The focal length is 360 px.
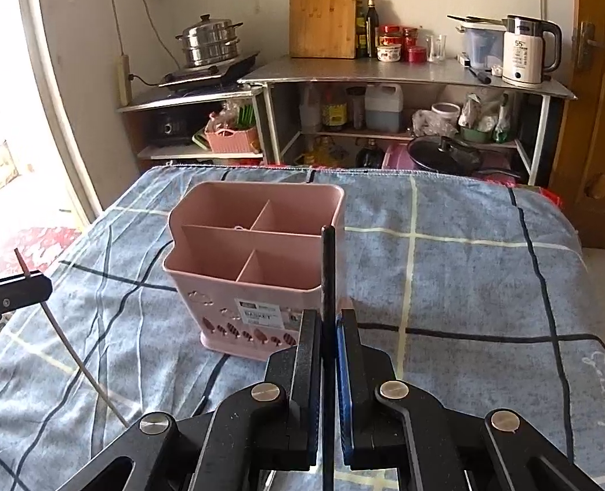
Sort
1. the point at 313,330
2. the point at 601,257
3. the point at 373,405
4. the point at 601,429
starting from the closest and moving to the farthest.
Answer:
1. the point at 373,405
2. the point at 313,330
3. the point at 601,429
4. the point at 601,257

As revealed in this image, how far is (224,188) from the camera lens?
337 millimetres

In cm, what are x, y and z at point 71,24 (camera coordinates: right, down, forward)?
(-97.5, -88.7, 102.7)

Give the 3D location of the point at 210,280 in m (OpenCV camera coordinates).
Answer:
(-0.073, 0.028, 0.279)

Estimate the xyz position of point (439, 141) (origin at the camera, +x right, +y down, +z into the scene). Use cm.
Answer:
(54.2, -41.2, 129.9)

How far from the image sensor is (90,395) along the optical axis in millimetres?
313

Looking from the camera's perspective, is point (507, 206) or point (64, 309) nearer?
point (64, 309)

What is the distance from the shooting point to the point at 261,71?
4.239 feet

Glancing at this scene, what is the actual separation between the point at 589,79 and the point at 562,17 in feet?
1.388

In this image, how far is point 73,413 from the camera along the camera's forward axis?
0.294m

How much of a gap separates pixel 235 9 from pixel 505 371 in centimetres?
180.1

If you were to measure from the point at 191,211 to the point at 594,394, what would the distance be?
42.6 centimetres

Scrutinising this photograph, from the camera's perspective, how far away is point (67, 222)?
6.608 feet

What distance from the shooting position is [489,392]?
0.266 metres

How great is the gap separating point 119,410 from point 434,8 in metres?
1.652

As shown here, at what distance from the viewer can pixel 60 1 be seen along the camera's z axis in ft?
3.050

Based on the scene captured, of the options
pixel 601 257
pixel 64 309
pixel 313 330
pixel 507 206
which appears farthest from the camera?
pixel 601 257

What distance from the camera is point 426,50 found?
4.147 ft

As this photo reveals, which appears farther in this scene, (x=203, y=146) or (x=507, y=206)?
(x=203, y=146)

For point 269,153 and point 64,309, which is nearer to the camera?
point 64,309

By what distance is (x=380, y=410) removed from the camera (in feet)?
0.238

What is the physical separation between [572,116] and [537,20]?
40.9 cm

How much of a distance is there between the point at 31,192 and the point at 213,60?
2.513m
